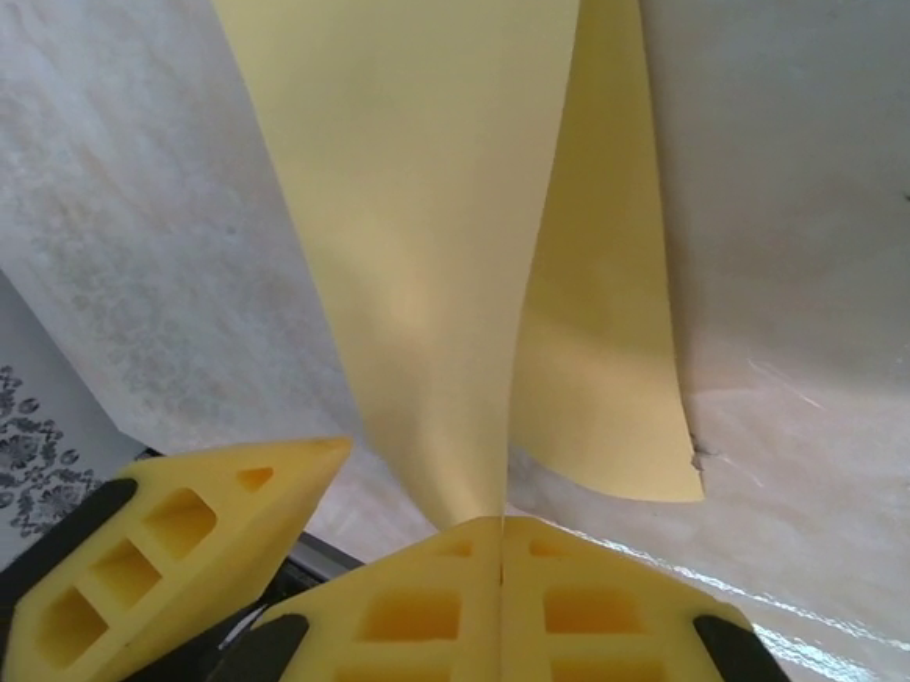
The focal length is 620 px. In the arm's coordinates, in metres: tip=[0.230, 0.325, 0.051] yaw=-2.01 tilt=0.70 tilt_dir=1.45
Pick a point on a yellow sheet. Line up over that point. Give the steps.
Yellow sheet: pixel (404, 57)
Going straight down, the gripper lands at: (633, 398)
Offset right in the picture ≈ -0.050 m
Offset up in the picture ≈ 0.056 m
Picture right, in the arm's axes = (cos(yaw), sin(yaw)) = (cos(-2.01), sin(-2.01)) = (-0.425, -0.905)
Picture up, in the arm's axes = (-sin(yaw), cos(yaw)) = (0.905, -0.425)
Move = offset right × picture right + offset up × picture up = -0.050 × (-0.425, -0.905) + 0.056 × (0.905, -0.425) = (0.072, 0.021) m
New position = tip + move = (0.230, 0.325) + (0.072, 0.021) = (0.302, 0.346) m
Distance to move = √(0.072² + 0.021²) = 0.075 m
Lined up already (within 0.02 m)? 0.075 ≥ 0.02, so no
